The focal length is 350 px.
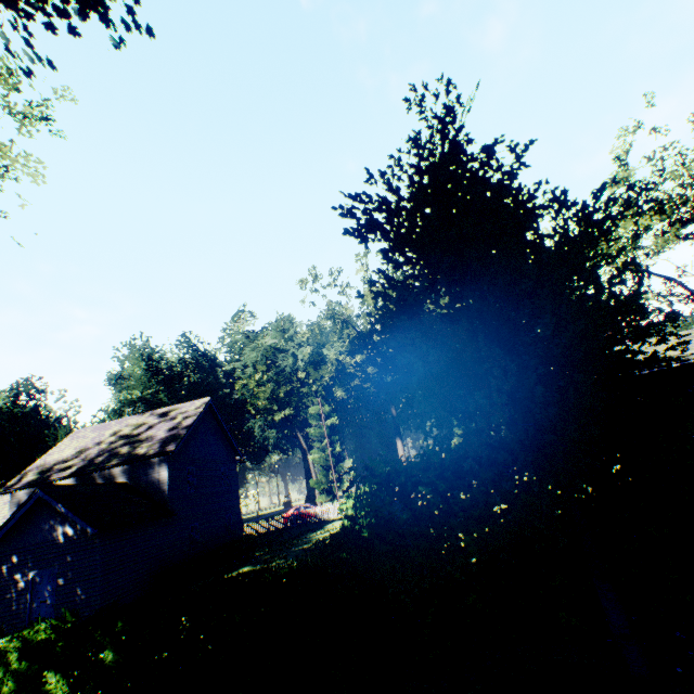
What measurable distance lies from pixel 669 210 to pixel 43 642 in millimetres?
45467

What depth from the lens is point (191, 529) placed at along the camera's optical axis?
22.4m

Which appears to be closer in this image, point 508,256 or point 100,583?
point 508,256

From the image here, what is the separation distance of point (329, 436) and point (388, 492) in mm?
50644

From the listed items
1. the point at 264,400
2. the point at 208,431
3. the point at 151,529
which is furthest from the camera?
the point at 264,400

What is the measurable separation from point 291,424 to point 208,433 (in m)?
42.2

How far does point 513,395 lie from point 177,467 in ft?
72.8

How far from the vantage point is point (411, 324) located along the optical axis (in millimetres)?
5168

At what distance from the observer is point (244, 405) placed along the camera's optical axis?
224 ft

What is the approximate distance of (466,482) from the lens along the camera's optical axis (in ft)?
19.6

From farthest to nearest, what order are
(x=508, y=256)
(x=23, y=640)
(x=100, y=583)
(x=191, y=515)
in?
(x=191, y=515)
(x=100, y=583)
(x=23, y=640)
(x=508, y=256)

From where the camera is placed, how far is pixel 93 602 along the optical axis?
1440 cm

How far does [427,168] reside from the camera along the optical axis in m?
5.88

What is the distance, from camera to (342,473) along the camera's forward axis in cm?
5278

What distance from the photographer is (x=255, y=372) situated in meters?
64.9

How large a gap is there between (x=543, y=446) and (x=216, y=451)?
27.6 meters

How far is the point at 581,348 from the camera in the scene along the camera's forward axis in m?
4.30

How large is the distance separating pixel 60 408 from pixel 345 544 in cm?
8762

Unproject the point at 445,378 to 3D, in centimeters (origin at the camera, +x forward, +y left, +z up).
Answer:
(585, -165, -54)

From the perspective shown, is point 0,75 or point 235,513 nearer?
point 0,75

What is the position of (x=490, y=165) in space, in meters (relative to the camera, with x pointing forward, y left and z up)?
(5.60, -2.32, 2.93)

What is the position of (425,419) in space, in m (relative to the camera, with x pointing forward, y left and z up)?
(5.59, -1.27, -1.16)
